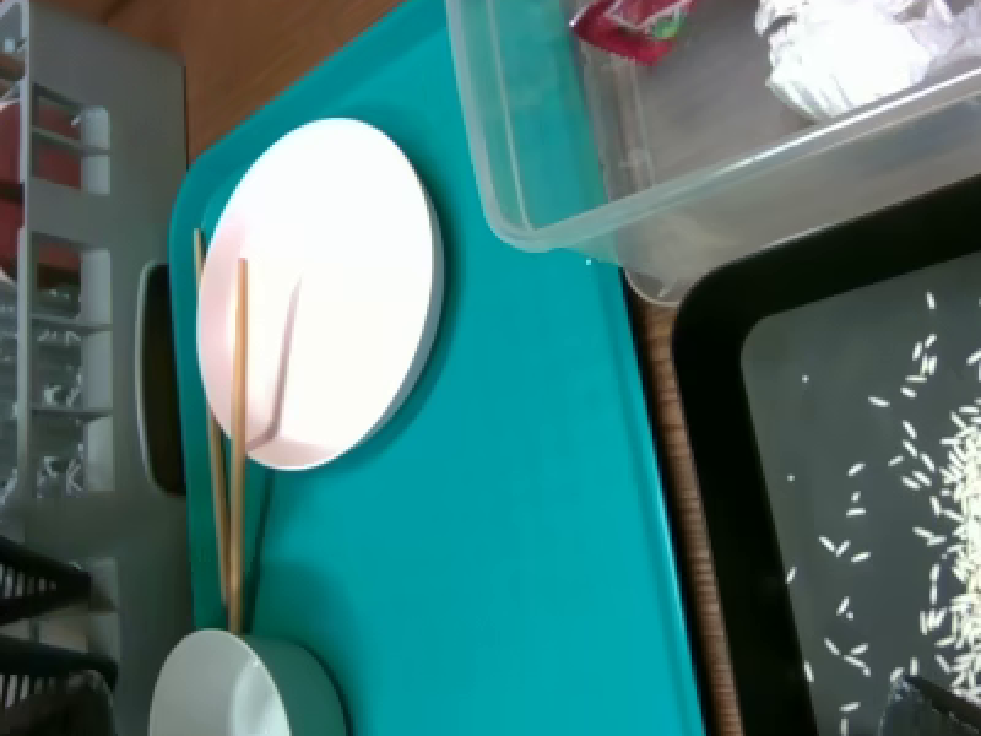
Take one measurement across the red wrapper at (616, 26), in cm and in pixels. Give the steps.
True size ≈ 4.2 cm
Opposite edges: (572, 26), (678, 26)
Apparent size = 678 - 572 = 106 px
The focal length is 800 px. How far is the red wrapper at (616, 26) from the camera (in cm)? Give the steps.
Depth = focal length · true size / apparent size = 800 · 4.2 / 106 = 31.7 cm
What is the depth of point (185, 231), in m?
0.512
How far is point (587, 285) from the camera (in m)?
0.342
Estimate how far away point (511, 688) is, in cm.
34.3
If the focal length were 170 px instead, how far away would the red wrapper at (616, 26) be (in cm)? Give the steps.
Depth = focal length · true size / apparent size = 170 · 4.2 / 106 = 6.7 cm
